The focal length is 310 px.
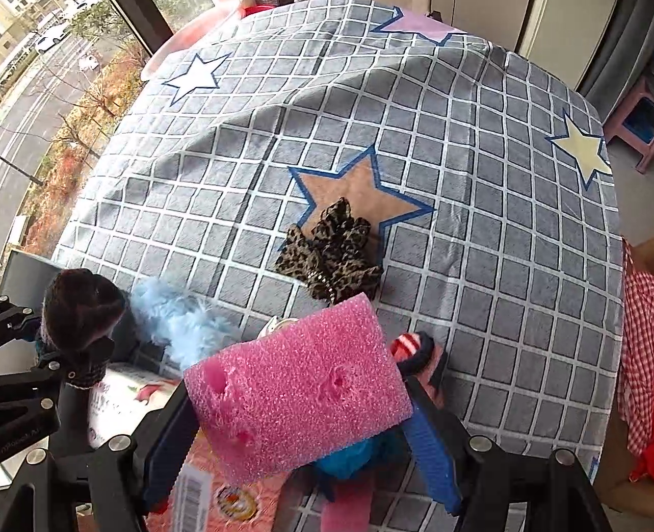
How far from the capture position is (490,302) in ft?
0.898

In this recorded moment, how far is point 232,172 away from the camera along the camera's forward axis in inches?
13.85

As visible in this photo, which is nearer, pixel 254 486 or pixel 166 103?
pixel 254 486

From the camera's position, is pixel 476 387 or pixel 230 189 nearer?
pixel 476 387

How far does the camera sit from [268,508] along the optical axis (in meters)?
0.113

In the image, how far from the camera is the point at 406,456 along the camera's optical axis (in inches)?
9.33

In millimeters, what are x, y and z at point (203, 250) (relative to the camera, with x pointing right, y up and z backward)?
(-133, 18, -323)

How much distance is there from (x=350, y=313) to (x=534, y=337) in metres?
0.262

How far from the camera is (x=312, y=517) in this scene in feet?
0.733

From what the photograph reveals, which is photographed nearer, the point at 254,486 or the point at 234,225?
the point at 254,486

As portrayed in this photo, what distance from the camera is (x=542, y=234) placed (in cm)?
28.5

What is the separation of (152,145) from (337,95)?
0.884 ft

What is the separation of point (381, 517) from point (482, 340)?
193 mm

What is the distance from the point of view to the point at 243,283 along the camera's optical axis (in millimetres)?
306

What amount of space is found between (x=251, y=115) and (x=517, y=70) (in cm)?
38.7

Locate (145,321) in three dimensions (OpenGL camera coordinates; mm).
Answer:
(-180, -52, -271)

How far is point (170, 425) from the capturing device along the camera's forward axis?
69 millimetres
